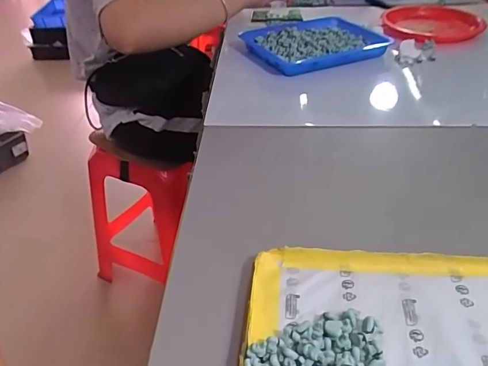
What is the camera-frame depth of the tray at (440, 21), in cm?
85.5
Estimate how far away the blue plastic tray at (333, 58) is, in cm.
76.7
